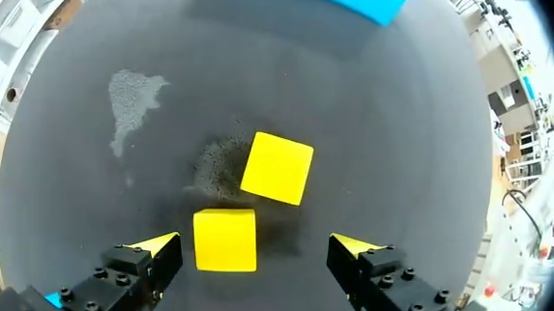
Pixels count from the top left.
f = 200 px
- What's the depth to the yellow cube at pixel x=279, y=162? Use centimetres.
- about 9.7 centimetres
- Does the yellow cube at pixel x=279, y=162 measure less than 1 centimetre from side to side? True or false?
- false
